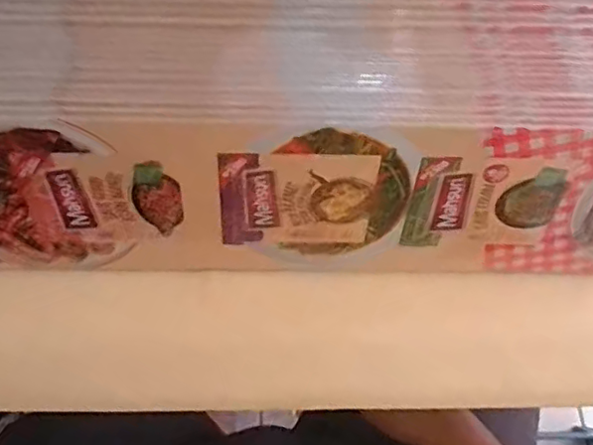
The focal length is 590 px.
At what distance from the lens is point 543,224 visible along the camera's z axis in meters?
0.360

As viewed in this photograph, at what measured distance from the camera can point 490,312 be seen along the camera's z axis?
39.6 centimetres

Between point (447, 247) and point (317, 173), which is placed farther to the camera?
point (447, 247)

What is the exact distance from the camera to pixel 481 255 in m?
0.385

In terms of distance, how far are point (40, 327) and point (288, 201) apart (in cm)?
20.3

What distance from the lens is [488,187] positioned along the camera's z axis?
0.335m

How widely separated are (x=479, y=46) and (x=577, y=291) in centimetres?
18.3

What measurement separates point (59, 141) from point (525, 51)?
25.2cm

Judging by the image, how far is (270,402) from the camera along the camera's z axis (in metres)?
0.392

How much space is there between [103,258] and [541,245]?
0.903 ft

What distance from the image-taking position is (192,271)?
0.390 metres

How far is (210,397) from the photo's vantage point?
392 mm

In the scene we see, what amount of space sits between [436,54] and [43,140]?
0.693 ft

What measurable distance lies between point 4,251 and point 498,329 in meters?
0.317

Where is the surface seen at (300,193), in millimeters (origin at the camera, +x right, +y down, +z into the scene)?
(2, -18, 336)

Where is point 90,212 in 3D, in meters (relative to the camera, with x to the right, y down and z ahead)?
(-0.120, -0.007, 0.342)

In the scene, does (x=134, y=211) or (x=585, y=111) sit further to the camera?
(x=134, y=211)

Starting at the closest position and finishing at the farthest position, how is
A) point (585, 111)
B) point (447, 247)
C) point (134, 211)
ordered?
point (585, 111) < point (134, 211) < point (447, 247)

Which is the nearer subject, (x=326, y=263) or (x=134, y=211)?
(x=134, y=211)

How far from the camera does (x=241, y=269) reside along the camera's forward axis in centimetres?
38.7

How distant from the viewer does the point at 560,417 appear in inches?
46.46

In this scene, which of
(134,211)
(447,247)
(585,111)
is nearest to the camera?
(585,111)

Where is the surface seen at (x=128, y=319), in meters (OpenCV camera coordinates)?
(-0.113, 0.064, 0.405)
